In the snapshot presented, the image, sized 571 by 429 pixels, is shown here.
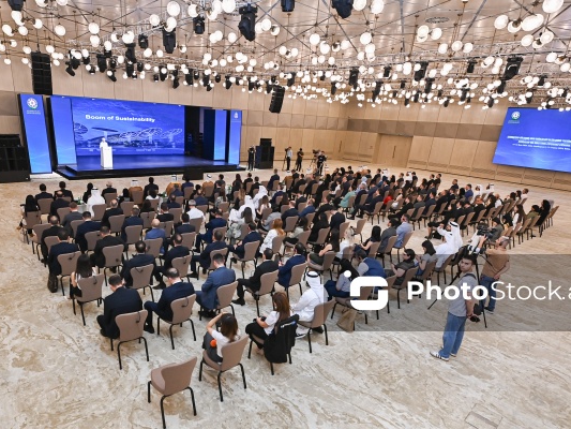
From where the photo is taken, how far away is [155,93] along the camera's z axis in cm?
1879

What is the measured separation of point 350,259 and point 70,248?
4757mm

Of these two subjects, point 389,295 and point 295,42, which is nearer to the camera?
point 389,295

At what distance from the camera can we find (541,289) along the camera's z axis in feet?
23.2

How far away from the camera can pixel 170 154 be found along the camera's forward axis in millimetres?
21579

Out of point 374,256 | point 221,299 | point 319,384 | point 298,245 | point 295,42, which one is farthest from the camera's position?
point 295,42

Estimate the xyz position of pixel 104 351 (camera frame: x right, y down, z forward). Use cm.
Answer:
(-237, 179, 444)

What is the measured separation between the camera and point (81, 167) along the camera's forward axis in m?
15.3

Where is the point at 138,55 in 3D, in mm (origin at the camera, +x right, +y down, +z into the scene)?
(-6929, -7538, 15990)

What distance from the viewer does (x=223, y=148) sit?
20.4 m

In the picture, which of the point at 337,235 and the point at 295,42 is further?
the point at 295,42

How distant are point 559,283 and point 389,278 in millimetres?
5063

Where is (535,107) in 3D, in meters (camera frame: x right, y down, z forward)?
(15.75, -6.72, 20.30)

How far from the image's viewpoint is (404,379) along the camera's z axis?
4.26m

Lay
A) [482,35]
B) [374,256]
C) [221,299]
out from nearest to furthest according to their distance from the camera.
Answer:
[221,299]
[374,256]
[482,35]

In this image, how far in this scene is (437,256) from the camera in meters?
6.42

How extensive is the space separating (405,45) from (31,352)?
1296 cm

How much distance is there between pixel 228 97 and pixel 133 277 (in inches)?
721

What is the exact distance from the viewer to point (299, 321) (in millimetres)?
4613

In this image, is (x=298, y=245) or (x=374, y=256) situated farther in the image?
(x=374, y=256)

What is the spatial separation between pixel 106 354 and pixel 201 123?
754 inches

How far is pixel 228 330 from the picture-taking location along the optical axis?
11.6 ft

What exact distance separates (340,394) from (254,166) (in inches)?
688
